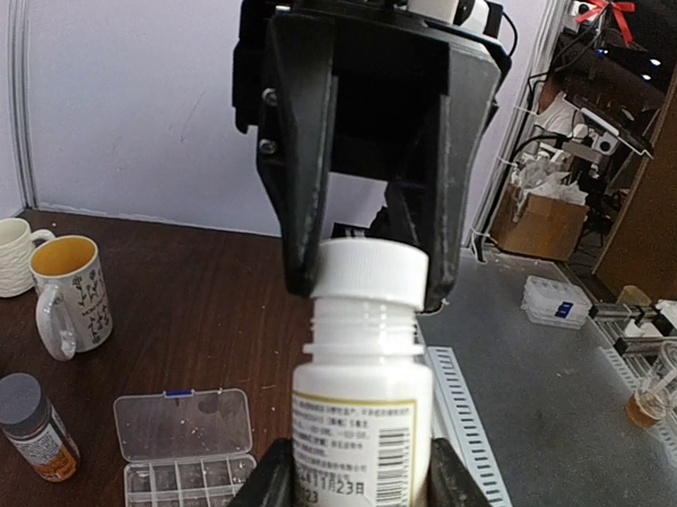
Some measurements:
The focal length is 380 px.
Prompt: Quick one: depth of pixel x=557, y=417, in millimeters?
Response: approximately 432 mm

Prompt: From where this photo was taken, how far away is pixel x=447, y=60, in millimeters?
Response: approximately 102 mm

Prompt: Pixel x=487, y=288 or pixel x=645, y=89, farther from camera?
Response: pixel x=645, y=89

